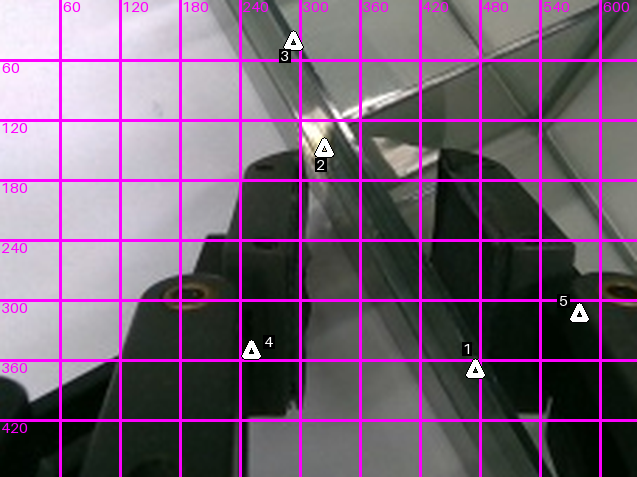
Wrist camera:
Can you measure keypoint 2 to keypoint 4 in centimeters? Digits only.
2.5
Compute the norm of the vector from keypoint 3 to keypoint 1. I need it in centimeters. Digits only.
4.4
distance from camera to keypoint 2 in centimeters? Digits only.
7.4
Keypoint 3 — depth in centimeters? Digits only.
7.5
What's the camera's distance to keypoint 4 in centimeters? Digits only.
7.2
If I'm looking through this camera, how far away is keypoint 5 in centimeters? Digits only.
6.4
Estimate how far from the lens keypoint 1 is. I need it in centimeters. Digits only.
6.2
